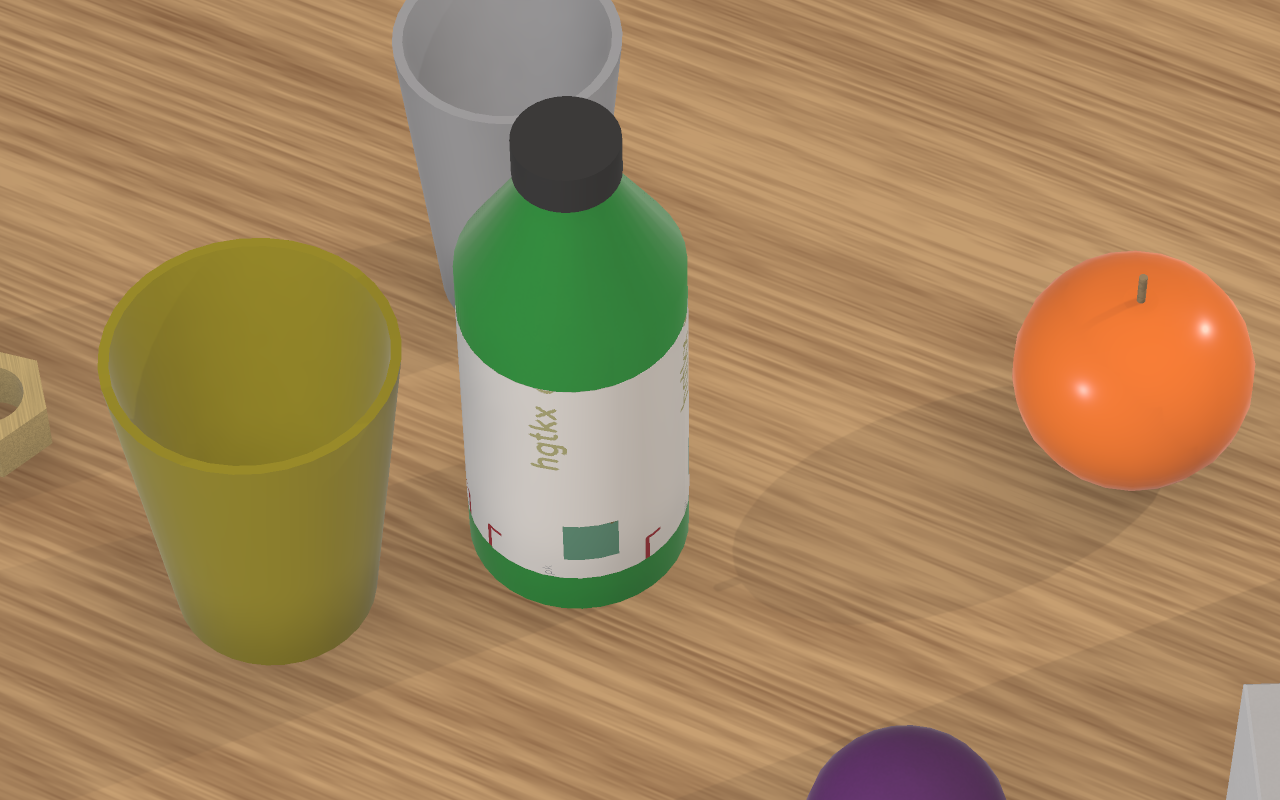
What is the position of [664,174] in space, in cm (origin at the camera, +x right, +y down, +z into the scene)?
(0.8, -7.0, 149.7)

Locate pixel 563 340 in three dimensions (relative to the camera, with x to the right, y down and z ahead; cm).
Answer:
(-2.1, -1.6, 130.1)

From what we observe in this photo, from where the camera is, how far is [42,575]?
1404 millimetres

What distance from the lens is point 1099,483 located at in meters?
1.400

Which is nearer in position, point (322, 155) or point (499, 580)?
point (499, 580)

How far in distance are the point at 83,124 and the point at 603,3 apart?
0.203 metres

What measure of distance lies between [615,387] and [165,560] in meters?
0.144

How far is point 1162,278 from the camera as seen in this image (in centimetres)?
138.7

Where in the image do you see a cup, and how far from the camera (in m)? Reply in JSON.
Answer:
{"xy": [259, 396], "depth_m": 1.383}

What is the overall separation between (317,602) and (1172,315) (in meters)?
0.256

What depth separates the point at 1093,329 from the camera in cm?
137.7

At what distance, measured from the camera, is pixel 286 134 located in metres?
1.509

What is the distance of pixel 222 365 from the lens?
1.371 metres

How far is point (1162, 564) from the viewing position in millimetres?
1402

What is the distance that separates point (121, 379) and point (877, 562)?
0.230 m

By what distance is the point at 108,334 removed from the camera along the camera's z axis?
4.340 feet

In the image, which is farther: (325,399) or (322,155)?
(322,155)

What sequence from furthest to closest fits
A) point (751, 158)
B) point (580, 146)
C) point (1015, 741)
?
1. point (751, 158)
2. point (1015, 741)
3. point (580, 146)
